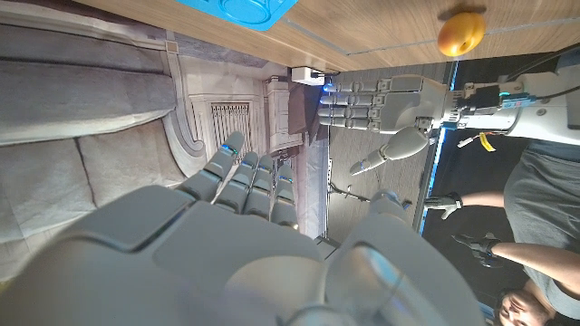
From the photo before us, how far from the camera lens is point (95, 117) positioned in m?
0.403

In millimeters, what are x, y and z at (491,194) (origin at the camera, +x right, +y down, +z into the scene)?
(1221, 145, 1193)

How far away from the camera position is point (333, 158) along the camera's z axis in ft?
6.696

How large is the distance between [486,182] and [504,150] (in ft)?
0.692

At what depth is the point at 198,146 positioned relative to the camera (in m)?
0.575

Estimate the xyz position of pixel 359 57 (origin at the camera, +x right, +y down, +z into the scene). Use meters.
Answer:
(0.223, -0.311, 0.612)

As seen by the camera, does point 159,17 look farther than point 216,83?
No

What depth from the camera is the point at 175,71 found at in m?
0.506

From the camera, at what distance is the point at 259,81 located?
2.314ft

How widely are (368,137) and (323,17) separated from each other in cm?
154.8

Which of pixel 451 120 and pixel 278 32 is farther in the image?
pixel 278 32

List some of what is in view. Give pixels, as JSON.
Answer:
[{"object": "seated person", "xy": [536, 213]}]

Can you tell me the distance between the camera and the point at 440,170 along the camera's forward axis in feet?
4.985

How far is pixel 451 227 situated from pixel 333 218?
985 millimetres

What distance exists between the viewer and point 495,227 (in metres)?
1.412

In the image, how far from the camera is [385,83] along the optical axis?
308mm

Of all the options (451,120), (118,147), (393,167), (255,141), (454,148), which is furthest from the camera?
(393,167)

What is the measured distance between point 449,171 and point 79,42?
1962 millimetres
